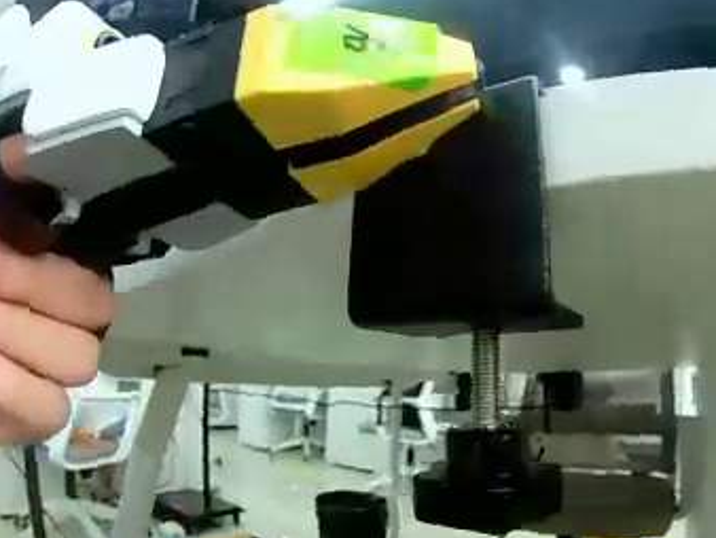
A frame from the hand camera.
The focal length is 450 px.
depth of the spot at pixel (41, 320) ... 10 centimeters
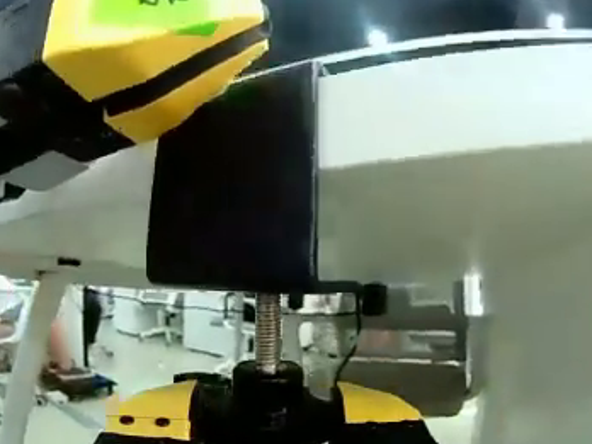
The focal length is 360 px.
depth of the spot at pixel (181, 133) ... 9 centimeters
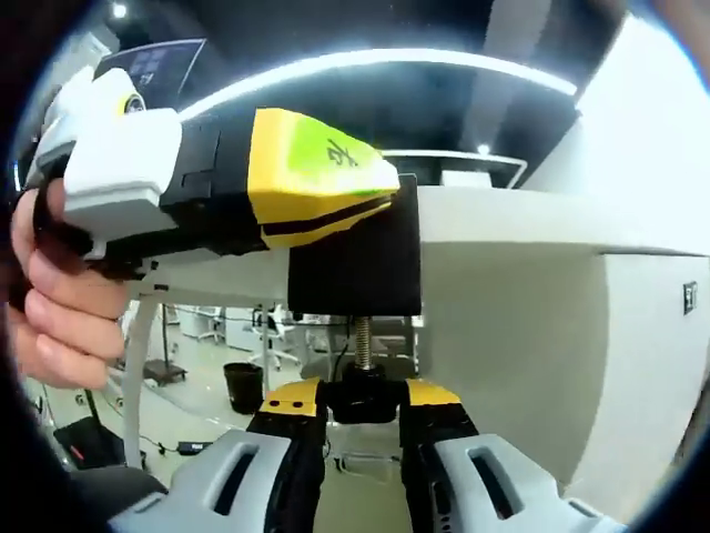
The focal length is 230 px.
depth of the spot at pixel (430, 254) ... 10 centimeters
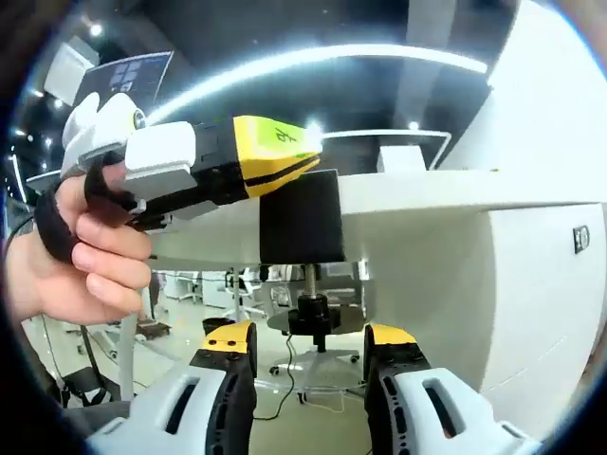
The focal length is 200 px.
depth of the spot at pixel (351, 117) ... 275 centimeters
